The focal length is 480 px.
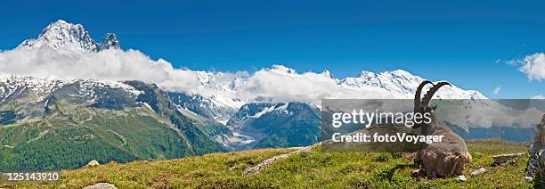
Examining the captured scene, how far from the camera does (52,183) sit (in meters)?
26.8

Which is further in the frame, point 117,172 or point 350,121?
point 350,121

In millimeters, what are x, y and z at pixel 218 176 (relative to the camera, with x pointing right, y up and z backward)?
(-3173, -4852, -28078)

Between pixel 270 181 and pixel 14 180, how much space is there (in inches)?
590

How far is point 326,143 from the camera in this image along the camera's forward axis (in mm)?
38188

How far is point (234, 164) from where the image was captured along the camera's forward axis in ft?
118

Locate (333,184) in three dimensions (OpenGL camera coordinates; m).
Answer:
(3.33, -4.93, -26.02)

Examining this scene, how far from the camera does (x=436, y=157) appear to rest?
2534cm

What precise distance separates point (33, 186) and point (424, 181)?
20.9 meters

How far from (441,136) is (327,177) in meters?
6.93

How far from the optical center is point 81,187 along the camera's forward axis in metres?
24.5

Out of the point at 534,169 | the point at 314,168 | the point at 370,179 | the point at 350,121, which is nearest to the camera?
the point at 534,169

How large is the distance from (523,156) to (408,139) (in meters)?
7.97

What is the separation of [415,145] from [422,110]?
3.78 meters

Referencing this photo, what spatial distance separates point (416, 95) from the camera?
3058 centimetres

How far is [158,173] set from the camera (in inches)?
1227

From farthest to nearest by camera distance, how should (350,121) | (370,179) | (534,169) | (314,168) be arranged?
(350,121)
(314,168)
(370,179)
(534,169)

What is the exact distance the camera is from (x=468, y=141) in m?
45.1

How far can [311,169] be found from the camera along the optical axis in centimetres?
3145

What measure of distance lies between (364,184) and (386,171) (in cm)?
178

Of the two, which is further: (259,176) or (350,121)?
(350,121)

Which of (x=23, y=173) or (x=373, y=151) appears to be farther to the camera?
(x=373, y=151)

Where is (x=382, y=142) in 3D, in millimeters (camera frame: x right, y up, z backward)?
(8161, -3535, -35375)
